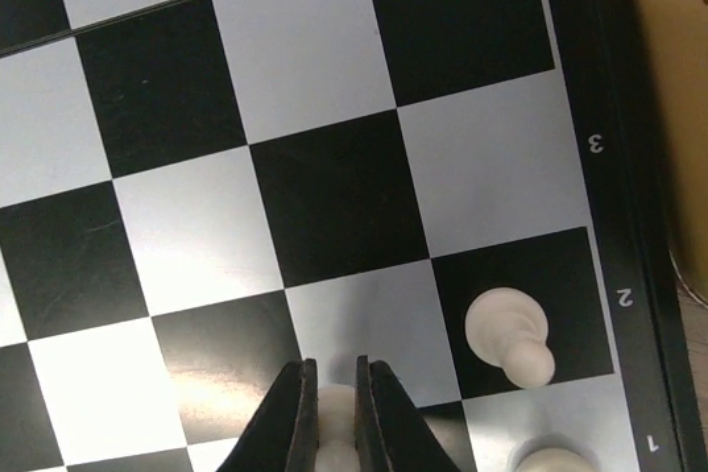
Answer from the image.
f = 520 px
Given the small cream-white pawn @ x=336, y=462 and the board, return the one farther from the camera. Return JSON. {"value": "board"}
Give me the range from the camera to the cream-white plastic chessmen @ x=506, y=327. (in cm) No need to be exact. Return JSON. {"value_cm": 9}
